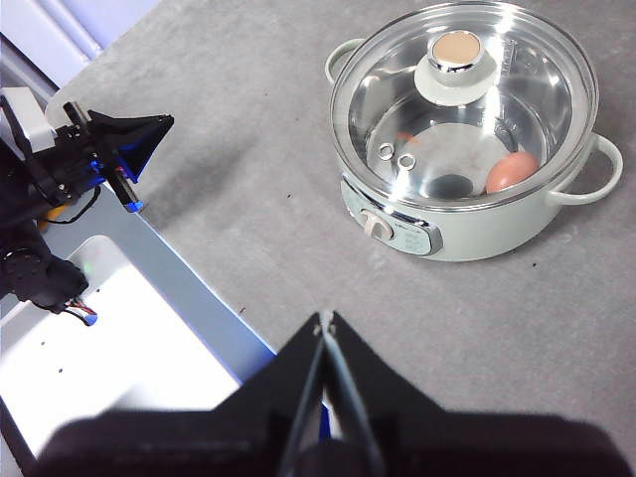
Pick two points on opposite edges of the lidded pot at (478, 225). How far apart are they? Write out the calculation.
Real size ≈ 23.5 cm
Opposite edges: (341, 169), (598, 87)
Size in the image = √((598 - 341)² + (169 - 87)²) = 270 px
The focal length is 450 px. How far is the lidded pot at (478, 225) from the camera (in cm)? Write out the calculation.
Depth = focal length · real size / size in the image = 450 · 23.5 / 270 = 39.2 cm
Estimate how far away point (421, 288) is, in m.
0.493
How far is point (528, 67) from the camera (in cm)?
44.9
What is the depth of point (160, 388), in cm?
50.8
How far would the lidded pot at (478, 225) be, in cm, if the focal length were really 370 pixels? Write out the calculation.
Depth = focal length · real size / size in the image = 370 · 23.5 / 270 = 32.2 cm
